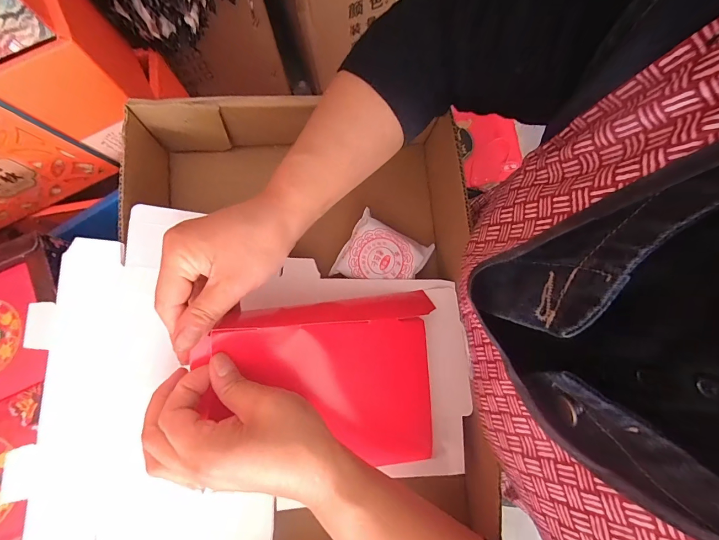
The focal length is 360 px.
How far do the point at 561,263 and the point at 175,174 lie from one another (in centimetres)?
40.8

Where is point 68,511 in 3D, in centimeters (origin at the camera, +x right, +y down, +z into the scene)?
(-20.3, 16.9, 25.0)

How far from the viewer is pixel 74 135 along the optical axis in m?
0.420

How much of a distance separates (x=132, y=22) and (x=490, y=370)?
0.618 meters

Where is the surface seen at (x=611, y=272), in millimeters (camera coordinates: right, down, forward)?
(117, 1, 164)

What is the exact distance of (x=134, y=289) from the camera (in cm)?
29.6

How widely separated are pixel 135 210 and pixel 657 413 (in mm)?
370

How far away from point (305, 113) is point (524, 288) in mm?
269

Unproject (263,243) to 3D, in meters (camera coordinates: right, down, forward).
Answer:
(-0.063, -0.018, 0.235)

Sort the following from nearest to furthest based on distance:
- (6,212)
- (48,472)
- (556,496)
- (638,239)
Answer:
(638,239) < (556,496) < (48,472) < (6,212)

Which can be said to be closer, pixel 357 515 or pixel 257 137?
pixel 357 515

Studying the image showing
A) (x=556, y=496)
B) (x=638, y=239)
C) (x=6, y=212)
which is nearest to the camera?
(x=638, y=239)

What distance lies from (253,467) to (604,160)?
248mm

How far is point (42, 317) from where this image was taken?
0.847 ft

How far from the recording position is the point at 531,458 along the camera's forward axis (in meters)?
0.210

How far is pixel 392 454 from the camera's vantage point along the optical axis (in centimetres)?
31.7

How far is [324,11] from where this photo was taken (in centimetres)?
67.8

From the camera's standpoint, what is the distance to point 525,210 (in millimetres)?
217

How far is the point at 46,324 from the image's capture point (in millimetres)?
258

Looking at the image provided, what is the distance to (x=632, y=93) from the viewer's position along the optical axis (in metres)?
0.159

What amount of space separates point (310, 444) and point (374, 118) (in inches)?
8.79

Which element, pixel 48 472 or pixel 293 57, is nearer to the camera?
pixel 48 472

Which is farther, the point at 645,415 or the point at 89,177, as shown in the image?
the point at 89,177
